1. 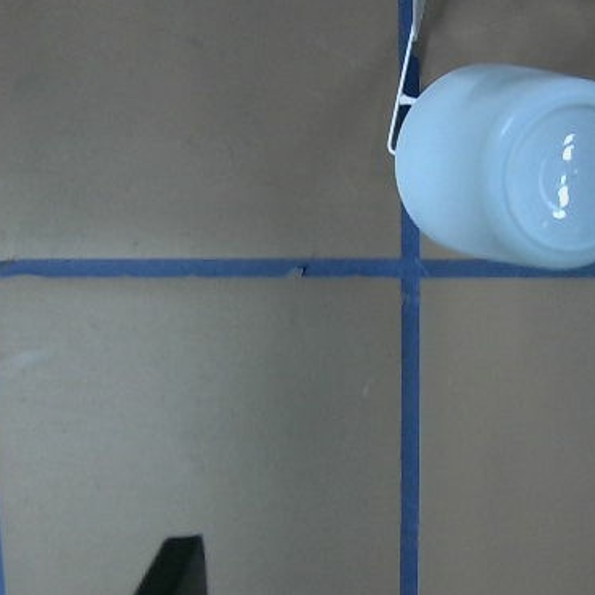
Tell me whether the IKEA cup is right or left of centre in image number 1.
right
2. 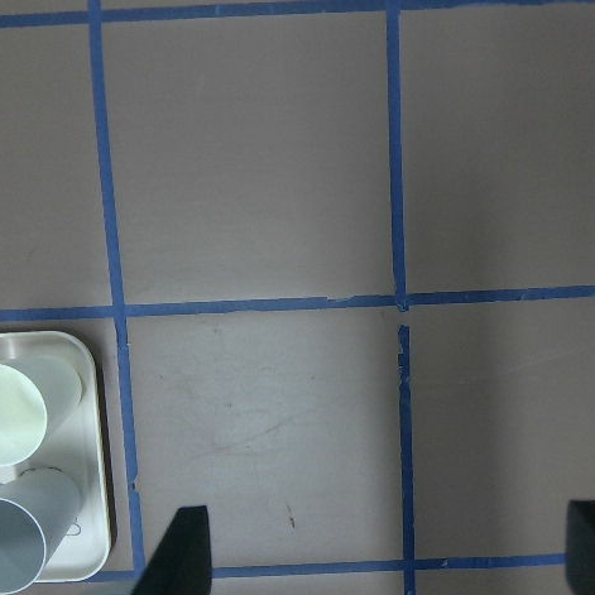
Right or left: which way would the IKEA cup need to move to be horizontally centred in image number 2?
right
